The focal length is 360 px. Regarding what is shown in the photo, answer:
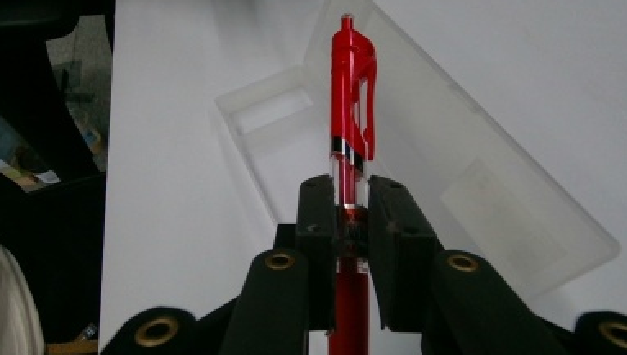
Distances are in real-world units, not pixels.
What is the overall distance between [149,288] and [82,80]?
4.962ft

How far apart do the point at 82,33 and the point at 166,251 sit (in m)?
1.776

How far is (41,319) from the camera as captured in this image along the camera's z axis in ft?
0.928

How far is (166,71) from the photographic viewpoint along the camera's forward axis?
0.308 meters

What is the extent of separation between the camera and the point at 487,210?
167 mm

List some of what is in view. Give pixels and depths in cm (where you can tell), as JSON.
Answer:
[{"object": "clear case", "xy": [491, 179]}, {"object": "red pen", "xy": [352, 87], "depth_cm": 10.2}]

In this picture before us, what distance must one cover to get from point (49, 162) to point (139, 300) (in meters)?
0.428

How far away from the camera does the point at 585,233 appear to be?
0.431 ft

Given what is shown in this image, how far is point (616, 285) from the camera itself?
196 mm

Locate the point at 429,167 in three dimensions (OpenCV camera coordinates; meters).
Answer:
(0.062, -0.005, 0.191)

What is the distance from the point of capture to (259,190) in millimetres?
240

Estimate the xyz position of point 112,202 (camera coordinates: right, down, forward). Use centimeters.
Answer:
(-13.8, 1.7, 24.3)

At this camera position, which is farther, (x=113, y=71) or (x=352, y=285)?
(x=113, y=71)

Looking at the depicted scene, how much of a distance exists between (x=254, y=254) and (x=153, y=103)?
0.159 meters

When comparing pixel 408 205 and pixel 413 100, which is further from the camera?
pixel 413 100

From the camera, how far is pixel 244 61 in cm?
30.8

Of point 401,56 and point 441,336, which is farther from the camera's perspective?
point 401,56

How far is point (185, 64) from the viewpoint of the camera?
311 millimetres
